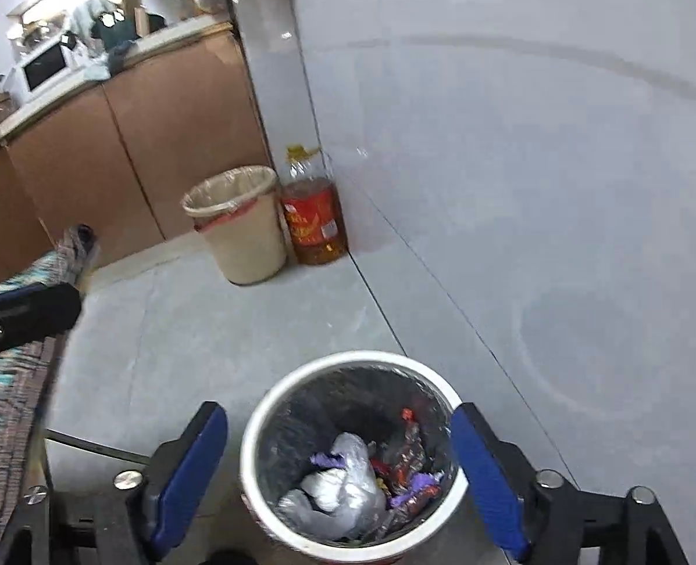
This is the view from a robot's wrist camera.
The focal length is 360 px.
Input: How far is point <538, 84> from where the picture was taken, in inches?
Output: From where the picture was taken, point <538, 84> is about 7 in away.
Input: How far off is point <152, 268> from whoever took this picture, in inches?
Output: Point <152, 268> has a depth from the camera of 48 in.
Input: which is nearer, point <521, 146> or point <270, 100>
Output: Between point <521, 146> and point <270, 100>, the one more in the foreground is point <521, 146>.
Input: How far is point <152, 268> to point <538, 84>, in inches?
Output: The straight-line distance between point <152, 268> and point <538, 84> is 53 in.
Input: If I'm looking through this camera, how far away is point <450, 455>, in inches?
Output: The camera is separated from point <450, 455> by 14 in.
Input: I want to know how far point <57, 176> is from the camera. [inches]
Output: Looking through the camera, point <57, 176> is about 36 in away.
